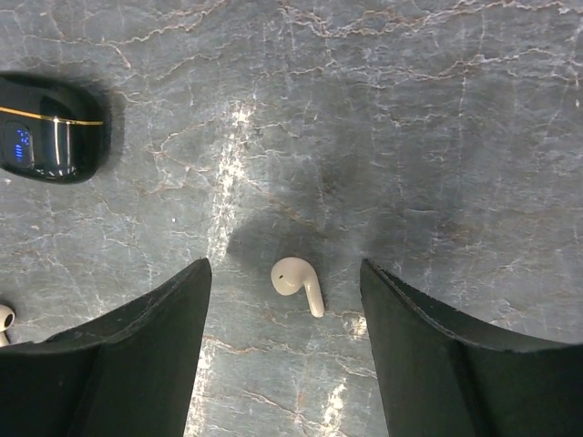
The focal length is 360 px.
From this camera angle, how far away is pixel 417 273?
0.15 metres

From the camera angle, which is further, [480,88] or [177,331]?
[480,88]

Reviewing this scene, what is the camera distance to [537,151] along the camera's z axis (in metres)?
0.13

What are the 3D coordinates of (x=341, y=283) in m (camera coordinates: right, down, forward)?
(0.023, 0.028, 0.156)

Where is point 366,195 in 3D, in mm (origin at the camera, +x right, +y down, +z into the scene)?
(31, -10, 144)

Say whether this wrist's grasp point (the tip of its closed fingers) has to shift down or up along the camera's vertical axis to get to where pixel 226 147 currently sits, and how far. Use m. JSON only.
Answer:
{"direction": "up", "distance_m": 0.051}

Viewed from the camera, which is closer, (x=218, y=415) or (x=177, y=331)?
(x=177, y=331)

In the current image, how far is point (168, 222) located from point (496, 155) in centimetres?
14.0

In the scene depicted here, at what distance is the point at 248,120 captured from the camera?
14.6cm

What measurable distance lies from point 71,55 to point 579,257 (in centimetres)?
22.4

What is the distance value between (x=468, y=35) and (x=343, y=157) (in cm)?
6.0

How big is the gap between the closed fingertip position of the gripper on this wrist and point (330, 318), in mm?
34

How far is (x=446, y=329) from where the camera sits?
78mm

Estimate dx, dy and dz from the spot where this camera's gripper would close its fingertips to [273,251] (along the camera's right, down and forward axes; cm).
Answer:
(-0.5, -0.6, 1.0)

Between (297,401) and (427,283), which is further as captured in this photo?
(297,401)

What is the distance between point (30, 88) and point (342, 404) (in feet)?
0.64

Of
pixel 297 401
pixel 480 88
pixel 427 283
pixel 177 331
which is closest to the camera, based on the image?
pixel 177 331

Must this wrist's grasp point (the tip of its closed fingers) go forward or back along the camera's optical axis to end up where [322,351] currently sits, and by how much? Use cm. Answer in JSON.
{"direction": "forward", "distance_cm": 1.9}

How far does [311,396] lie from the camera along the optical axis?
0.18 m

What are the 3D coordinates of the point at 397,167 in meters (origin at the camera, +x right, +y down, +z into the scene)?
(0.042, -0.020, 0.139)

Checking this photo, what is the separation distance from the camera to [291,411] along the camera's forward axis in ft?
0.59

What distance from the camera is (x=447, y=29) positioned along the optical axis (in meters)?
0.12

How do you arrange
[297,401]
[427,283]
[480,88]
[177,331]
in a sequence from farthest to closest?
[297,401] → [427,283] → [480,88] → [177,331]

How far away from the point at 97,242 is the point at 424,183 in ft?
0.51

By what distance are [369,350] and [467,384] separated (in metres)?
0.11

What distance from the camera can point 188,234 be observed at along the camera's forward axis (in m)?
0.17

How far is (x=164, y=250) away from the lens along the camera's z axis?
170mm
